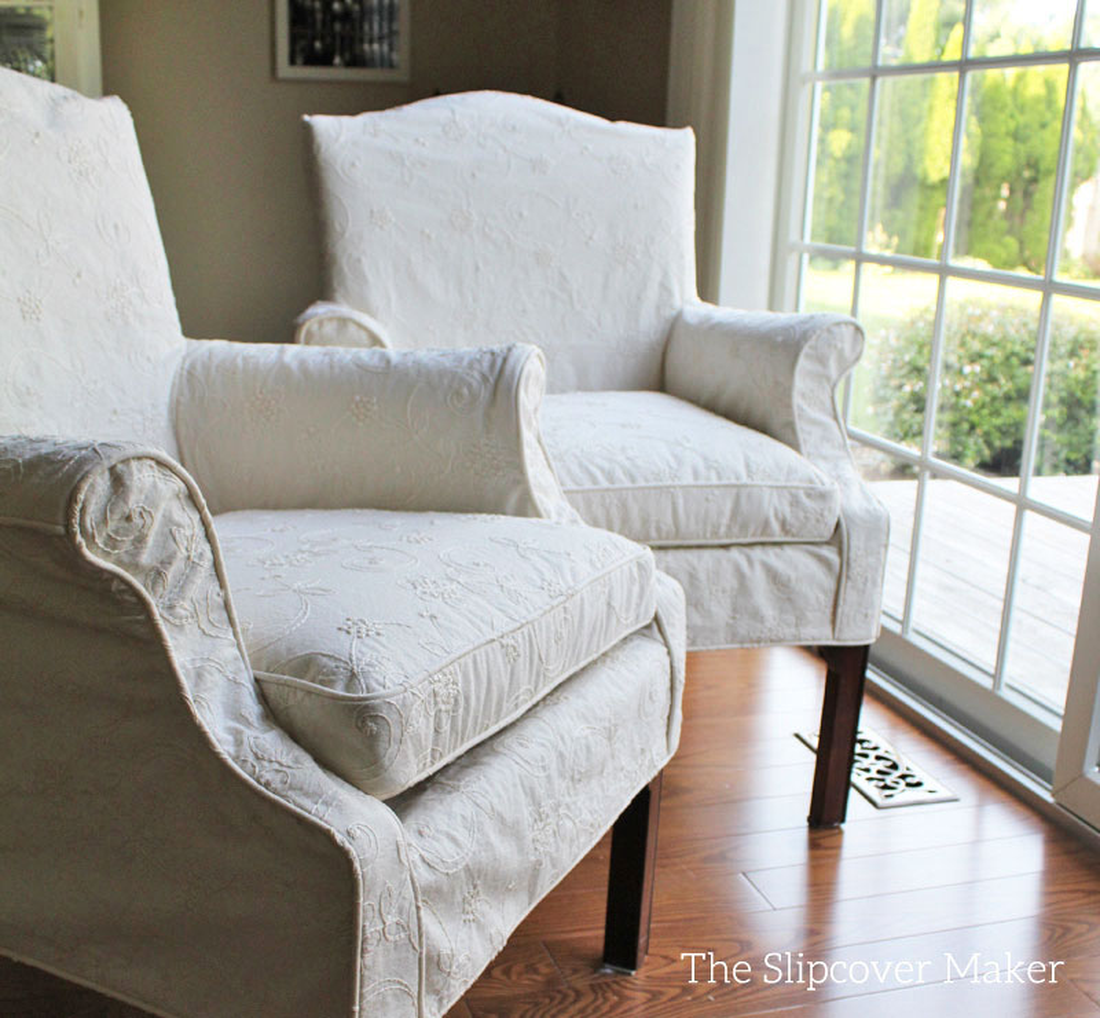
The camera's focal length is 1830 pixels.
The Euclidean distance from the surface at column 785, row 798 to the rolled chair arm @ column 366, row 428 measures 3 ft.
The surface at column 737, row 116 is at a depth of 11 ft.
Measured point to point, the seat cushion @ column 422, row 626 and the cream slipcovered armchair @ column 623, row 362 are 4 ft apart.
The cream slipcovered armchair @ column 623, row 362 sits 10 ft from the camera.
Compared with the surface at column 172, row 764, the surface at column 329, row 185 is farther from the lens by 3 ft.
Looking at the seat cushion @ column 422, row 626 and the rolled chair arm @ column 366, row 428, the camera sits closer to the seat cushion.
The range from the camera to the surface at column 785, row 798 is 9 ft.
